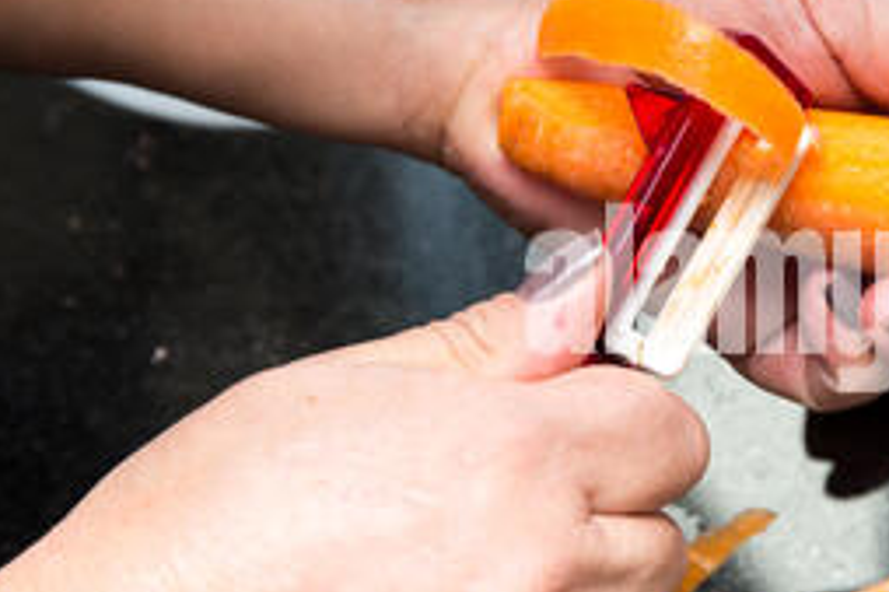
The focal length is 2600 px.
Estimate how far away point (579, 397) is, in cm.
48.1
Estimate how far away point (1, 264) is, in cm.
67.1
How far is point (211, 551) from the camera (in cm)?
45.3
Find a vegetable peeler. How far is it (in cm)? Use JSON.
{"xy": [666, 211], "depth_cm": 50.9}
